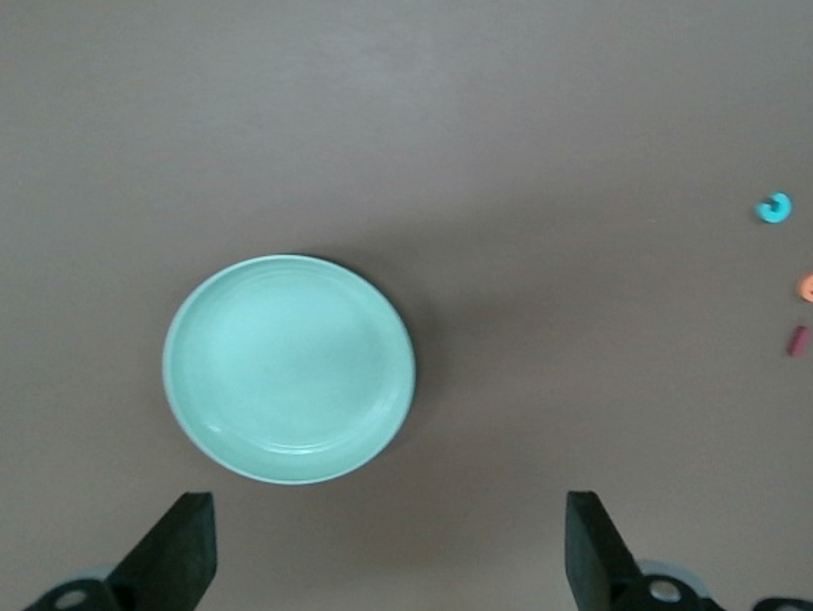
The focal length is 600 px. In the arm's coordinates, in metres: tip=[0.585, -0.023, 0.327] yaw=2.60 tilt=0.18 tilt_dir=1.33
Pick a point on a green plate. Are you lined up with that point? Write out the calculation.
Green plate: pixel (290, 356)
Where the gripper would land: (394, 251)
Offset right in the image ≈ -0.088 m
Offset up in the image ≈ -0.084 m
Image right, in the arm's axes = (cos(yaw), sin(yaw)) = (cos(2.60), sin(2.60)) = (-0.857, 0.516)
Image up, in the arm's axes = (-sin(yaw), cos(yaw)) = (-0.516, -0.857)
Move = offset right * image right + offset up * image up = -0.088 * (-0.857, 0.516) + (-0.084) * (-0.516, -0.857) = (0.119, 0.027) m
Goal = tip + move = (0.585, -0.023) + (0.119, 0.027) = (0.704, 0.004) m
Length of the move = sqrt(0.119^2 + 0.027^2) = 0.122 m
Lined up (within 0.02 m)? 0.122 >= 0.02, so no
